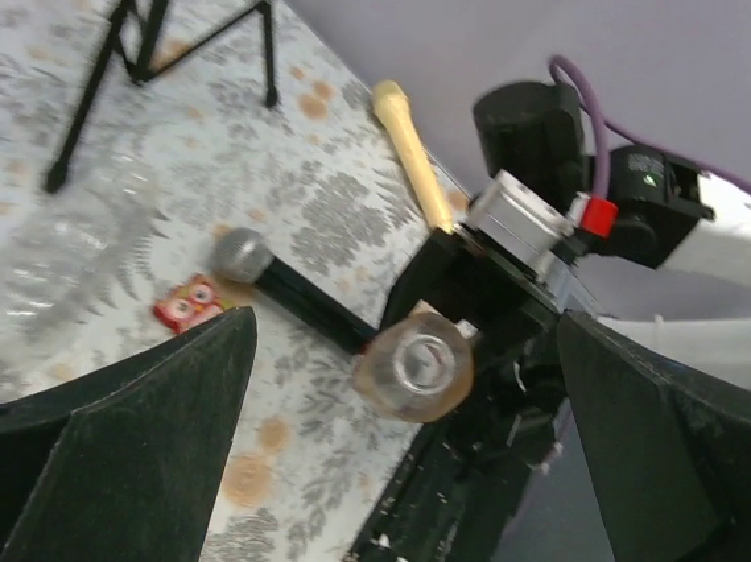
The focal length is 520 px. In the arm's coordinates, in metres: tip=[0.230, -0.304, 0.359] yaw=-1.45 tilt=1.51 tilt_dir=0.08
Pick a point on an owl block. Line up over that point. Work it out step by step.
Owl block: at (194, 301)
Spot straight below the gripper: (147, 502)
Gap right in the image ~ -0.010 m, after correcting for the viewing angle (in raw pixels, the point is right of the landing spot)
Gap up in the image ~ 0.155 m
Image right, in the arm's axes = (cos(yaw), sin(yaw)) = (cos(-1.45), sin(-1.45)) = (0.121, -0.993)
Image up, in the arm's axes = (-sin(yaw), cos(yaw)) = (0.993, 0.121)
Move = gap right * image right + gap up * image up = -0.010 * (0.121, -0.993) + 0.155 * (0.993, 0.121) = (0.153, 0.029) m
New position = tip + move = (0.230, -0.304) + (0.153, 0.029) = (0.383, -0.275) m
Length of the move = sqrt(0.153**2 + 0.029**2) = 0.156 m
Lined up before moving (within 0.02 m)? 0.156 >= 0.02, so no
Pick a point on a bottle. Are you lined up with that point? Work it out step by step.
Bottle: at (412, 374)
Spot straight below the gripper: (147, 502)
Gap right in the image ~ 0.079 m
Gap up in the image ~ 0.042 m
Image right, in the arm's axes = (cos(yaw), sin(yaw)) = (cos(-1.45), sin(-1.45)) = (0.121, -0.993)
Image up, in the arm's axes = (-sin(yaw), cos(yaw)) = (0.993, 0.121)
Move = gap right * image right + gap up * image up = 0.079 * (0.121, -0.993) + 0.042 * (0.993, 0.121) = (0.051, -0.073) m
New position = tip + move = (0.230, -0.304) + (0.051, -0.073) = (0.281, -0.377) m
Length of the move = sqrt(0.051**2 + (-0.073)**2) = 0.089 m
Lined up (within 0.02 m)? 0.089 >= 0.02, so no
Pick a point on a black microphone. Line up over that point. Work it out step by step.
Black microphone: at (242, 257)
Spot straight below the gripper: (147, 502)
Gap right in the image ~ 0.013 m
Gap up in the image ~ 0.194 m
Image right, in the arm's axes = (cos(yaw), sin(yaw)) = (cos(-1.45), sin(-1.45)) = (0.121, -0.993)
Image up, in the arm's axes = (-sin(yaw), cos(yaw)) = (0.993, 0.121)
Move = gap right * image right + gap up * image up = 0.013 * (0.121, -0.993) + 0.194 * (0.993, 0.121) = (0.194, 0.011) m
New position = tip + move = (0.230, -0.304) + (0.194, 0.011) = (0.424, -0.293) m
Length of the move = sqrt(0.194**2 + 0.011**2) = 0.194 m
Lined up before moving (within 0.02 m)? 0.194 >= 0.02, so no
